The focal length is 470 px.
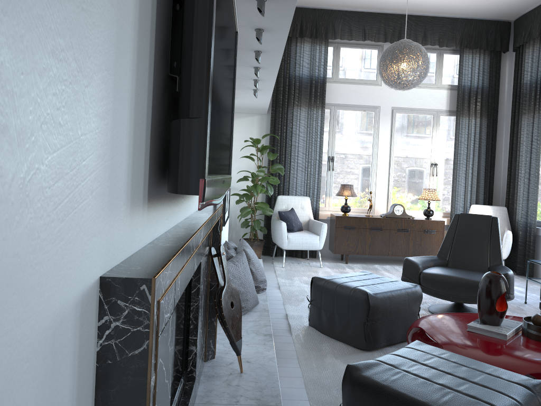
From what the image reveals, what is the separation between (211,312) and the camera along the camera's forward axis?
2291 mm

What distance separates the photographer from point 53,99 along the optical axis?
19.3 inches

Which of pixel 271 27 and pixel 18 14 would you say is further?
pixel 271 27

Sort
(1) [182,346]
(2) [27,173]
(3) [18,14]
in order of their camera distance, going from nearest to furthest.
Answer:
(3) [18,14] → (2) [27,173] → (1) [182,346]

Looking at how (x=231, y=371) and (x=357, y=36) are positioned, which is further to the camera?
(x=357, y=36)

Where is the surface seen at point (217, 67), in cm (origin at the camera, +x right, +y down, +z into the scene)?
(-13, -28, 114)

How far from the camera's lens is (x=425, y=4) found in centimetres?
586

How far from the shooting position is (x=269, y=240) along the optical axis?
6.23 m

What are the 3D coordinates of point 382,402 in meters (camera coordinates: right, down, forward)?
(0.39, 0.75, 1.61)

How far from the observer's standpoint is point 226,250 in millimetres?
3352

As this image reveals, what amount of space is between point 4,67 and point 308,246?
527cm

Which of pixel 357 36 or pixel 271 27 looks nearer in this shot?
pixel 271 27

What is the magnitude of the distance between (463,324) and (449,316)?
163mm

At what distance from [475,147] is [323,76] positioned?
2262mm

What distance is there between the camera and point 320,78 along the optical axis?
245 inches

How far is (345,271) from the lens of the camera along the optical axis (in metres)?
5.40

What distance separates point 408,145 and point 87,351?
244 inches

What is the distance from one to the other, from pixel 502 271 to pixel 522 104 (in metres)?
3.21

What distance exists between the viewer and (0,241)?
1.31 feet

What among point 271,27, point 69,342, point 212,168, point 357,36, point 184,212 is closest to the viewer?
point 69,342

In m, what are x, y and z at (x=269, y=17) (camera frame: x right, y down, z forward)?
(-0.01, -0.86, 2.42)

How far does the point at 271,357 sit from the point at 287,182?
3.92 metres

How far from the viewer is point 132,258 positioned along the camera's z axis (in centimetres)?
83
